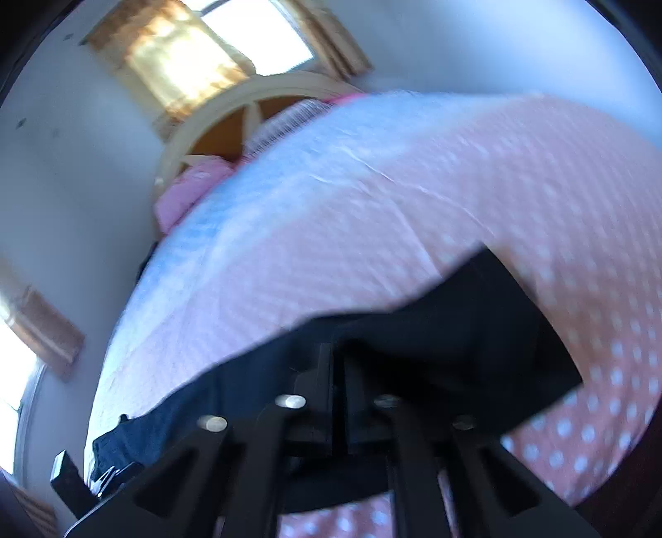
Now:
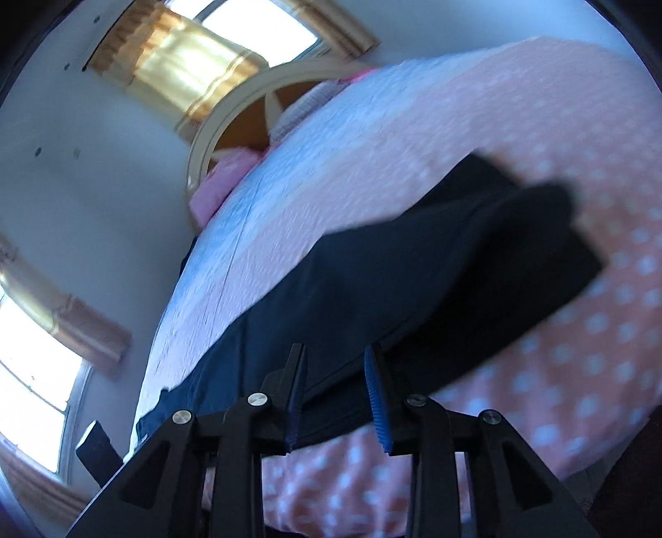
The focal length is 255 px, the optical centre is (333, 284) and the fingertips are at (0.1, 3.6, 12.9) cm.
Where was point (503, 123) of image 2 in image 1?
[511, 208]
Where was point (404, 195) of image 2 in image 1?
[400, 275]
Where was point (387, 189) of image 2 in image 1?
[380, 259]
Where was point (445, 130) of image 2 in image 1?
[447, 199]
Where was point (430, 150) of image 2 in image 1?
[430, 221]
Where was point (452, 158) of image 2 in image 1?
[457, 240]
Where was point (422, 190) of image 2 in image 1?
[422, 274]
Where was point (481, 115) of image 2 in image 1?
[487, 190]
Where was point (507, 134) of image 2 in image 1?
[516, 225]
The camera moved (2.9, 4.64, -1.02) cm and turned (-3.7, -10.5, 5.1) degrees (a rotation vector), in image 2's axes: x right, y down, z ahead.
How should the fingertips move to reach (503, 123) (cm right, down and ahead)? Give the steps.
Same point in image 1: (511, 208)
Lens distortion: too large to triangulate
Estimated depth ≈ 14.5 cm
Right of the camera ≈ 14.3 cm
Down from the camera ≈ -13.6 cm
Offset = (right, down, depth) - fingertips = (14.3, -13.6, 14.5) - (0.1, 3.6, 12.9) = (14.2, -17.2, 1.6) cm
If I closed now, would that point be between the fingertips? no
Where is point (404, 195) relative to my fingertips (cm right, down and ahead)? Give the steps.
Same point in image 1: (400, 275)
Lens distortion: too large to triangulate
Estimated depth ≈ 19.3 cm
Right of the camera ≈ 5.7 cm
Down from the camera ≈ -7.2 cm
Offset = (right, down, depth) - fingertips = (5.7, -7.2, 19.3) - (0.1, 3.6, 12.9) = (5.6, -10.8, 6.4) cm
If I closed now, would that point be between the fingertips? no
